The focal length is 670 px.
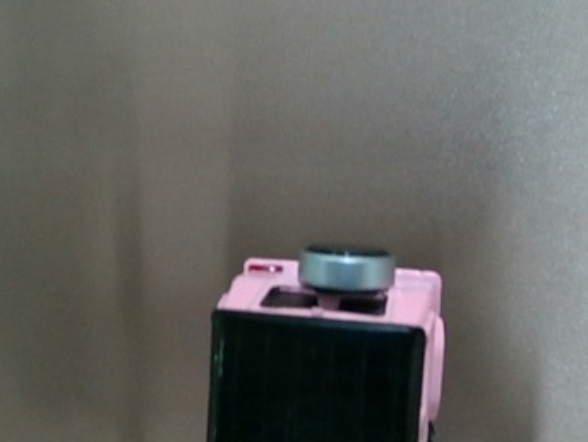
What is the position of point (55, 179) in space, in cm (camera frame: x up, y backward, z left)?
(1.2, -18.9, 6.7)

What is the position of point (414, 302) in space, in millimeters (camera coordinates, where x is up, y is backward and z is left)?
(-17, -141, -26)

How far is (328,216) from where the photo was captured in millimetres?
176

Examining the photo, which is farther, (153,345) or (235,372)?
(153,345)

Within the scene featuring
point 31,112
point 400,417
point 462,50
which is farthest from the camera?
point 31,112

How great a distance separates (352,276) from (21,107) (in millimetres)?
111

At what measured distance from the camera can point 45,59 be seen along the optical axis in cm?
18.8

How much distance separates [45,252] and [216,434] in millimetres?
87

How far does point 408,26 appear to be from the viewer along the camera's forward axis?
17.0 centimetres

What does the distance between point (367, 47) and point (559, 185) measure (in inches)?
2.35

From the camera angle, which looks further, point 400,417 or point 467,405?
point 467,405

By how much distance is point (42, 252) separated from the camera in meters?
0.191

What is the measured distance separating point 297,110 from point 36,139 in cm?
7.5

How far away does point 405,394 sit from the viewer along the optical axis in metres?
0.126

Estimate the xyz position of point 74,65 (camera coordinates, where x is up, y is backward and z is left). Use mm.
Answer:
(43, -186, 61)

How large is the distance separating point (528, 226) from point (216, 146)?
0.276 ft

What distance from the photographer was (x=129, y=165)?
18.5 centimetres

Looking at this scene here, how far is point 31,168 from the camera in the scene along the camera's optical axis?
0.190 metres

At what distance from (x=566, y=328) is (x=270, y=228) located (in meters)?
0.081

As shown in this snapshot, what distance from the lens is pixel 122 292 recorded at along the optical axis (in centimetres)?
18.7

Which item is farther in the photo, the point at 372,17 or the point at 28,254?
the point at 28,254

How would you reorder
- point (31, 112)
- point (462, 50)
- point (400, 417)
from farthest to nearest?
point (31, 112)
point (462, 50)
point (400, 417)

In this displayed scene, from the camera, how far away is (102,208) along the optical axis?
0.614ft
